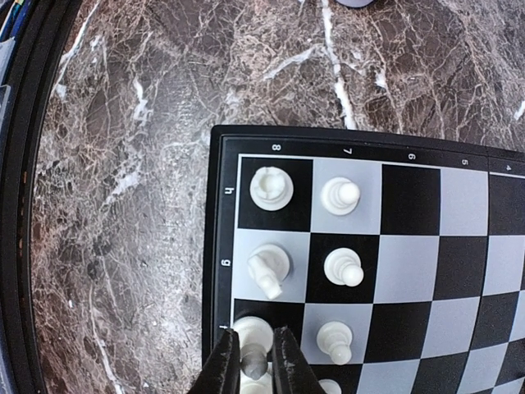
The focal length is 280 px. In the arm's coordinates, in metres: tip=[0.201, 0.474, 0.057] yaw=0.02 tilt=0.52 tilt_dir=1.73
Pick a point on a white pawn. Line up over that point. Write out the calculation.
White pawn: pixel (334, 336)
Going straight down, the gripper lands at: (260, 318)
Offset right in the image ≈ 0.032 m
Offset up in the image ≈ -0.006 m
Image right, in the arm's axes = (cos(yaw), sin(yaw)) = (cos(0.02), sin(0.02)) = (1.000, 0.020)
Image up, in the arm's axes = (-sin(yaw), cos(yaw)) = (-0.020, 1.000)
Move = offset right * image right + offset up * image up = 0.032 * (1.000, 0.020) + (-0.006) * (-0.020, 1.000) = (0.032, -0.005) m
Goal = tip + move = (0.201, 0.474) + (0.032, -0.005) = (0.233, 0.469) m
Length of the move = sqrt(0.032^2 + (-0.005)^2) = 0.032 m
Lined up to begin with (within 0.02 m)? 0.032 >= 0.02, so no
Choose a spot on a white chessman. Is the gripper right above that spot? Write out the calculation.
White chessman: pixel (340, 193)
Going straight down, the gripper lands at: (260, 318)
Offset right in the image ≈ 0.033 m
Offset up in the image ≈ 0.055 m
Image right, in the arm's axes = (cos(yaw), sin(yaw)) = (cos(0.02), sin(0.02)) = (1.000, 0.020)
Image up, in the arm's axes = (-sin(yaw), cos(yaw)) = (-0.020, 1.000)
Move = offset right * image right + offset up * image up = 0.033 * (1.000, 0.020) + 0.055 * (-0.020, 1.000) = (0.032, 0.056) m
Goal = tip + move = (0.201, 0.474) + (0.032, 0.056) = (0.233, 0.530) m
Length of the move = sqrt(0.032^2 + 0.056^2) = 0.064 m
Lined up (within 0.02 m)? 0.064 >= 0.02, so no
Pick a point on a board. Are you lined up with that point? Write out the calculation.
Board: pixel (435, 315)
Going straight down, the gripper lands at: (260, 318)
Offset right in the image ≈ 0.086 m
Offset up in the image ≈ -0.005 m
Image right, in the arm's axes = (cos(yaw), sin(yaw)) = (cos(0.02), sin(0.02)) = (1.000, 0.020)
Image up, in the arm's axes = (-sin(yaw), cos(yaw)) = (-0.020, 1.000)
Move = offset right * image right + offset up * image up = 0.086 * (1.000, 0.020) + (-0.005) * (-0.020, 1.000) = (0.086, -0.003) m
Goal = tip + move = (0.201, 0.474) + (0.086, -0.003) = (0.287, 0.471) m
Length of the move = sqrt(0.086^2 + (-0.003)^2) = 0.086 m
Lined up (within 0.02 m)? 0.086 >= 0.02, so no
